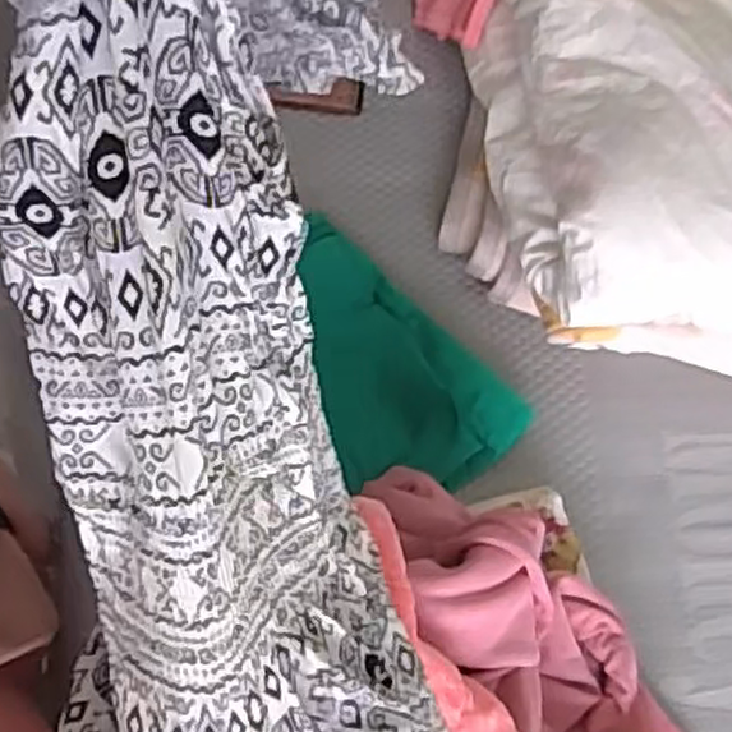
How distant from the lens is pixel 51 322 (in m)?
0.381

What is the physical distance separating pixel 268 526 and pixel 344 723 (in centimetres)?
9.7

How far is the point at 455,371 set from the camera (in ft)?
2.722

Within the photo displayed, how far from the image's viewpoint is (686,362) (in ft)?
2.875

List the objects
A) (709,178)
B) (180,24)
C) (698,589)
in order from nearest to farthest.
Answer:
1. (180,24)
2. (709,178)
3. (698,589)

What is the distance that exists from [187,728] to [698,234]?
54.3 centimetres

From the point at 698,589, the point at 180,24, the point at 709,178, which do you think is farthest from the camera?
the point at 698,589

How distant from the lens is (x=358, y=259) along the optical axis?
34.73 inches

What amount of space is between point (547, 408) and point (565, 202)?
0.662 feet

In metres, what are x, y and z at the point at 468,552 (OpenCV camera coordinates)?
(0.068, 0.127, 0.646)

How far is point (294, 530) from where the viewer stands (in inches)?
16.61

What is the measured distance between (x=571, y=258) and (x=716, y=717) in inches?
15.33

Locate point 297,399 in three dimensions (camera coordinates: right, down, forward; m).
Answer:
(-0.031, 0.015, 0.415)

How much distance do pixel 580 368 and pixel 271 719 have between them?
1.852 ft

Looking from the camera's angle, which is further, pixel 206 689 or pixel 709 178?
pixel 709 178

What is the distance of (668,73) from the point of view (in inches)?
30.81

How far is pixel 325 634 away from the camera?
422 mm

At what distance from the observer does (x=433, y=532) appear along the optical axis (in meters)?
0.699

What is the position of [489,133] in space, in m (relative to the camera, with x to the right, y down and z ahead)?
(0.104, -0.197, 0.853)

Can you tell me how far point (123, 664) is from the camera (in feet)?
1.285

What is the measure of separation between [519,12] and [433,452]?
38.1cm

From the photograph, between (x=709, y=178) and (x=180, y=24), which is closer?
(x=180, y=24)
